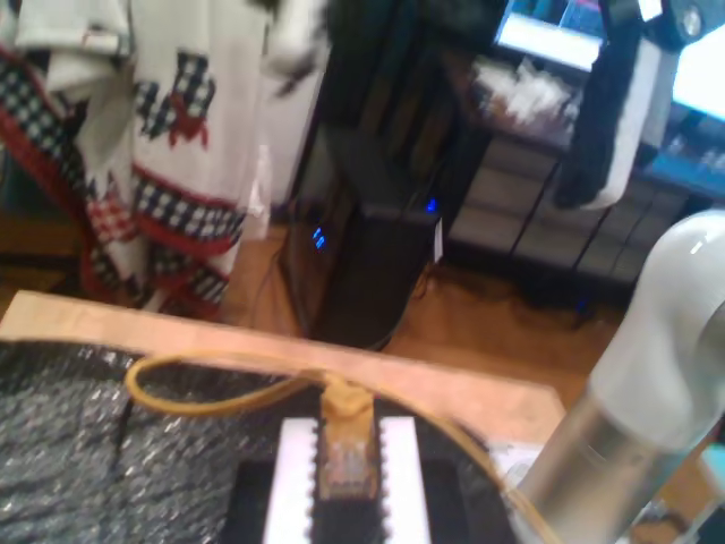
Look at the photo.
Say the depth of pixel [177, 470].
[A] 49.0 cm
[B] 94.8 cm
[A]
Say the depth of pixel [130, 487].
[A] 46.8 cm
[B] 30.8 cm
[A]
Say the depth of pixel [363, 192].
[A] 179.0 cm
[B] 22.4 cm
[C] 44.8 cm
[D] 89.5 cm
[A]
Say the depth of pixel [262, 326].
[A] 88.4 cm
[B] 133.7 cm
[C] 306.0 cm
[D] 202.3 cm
[D]
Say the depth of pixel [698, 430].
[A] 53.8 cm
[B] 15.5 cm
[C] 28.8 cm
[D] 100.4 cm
[A]
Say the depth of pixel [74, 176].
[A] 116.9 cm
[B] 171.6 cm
[A]
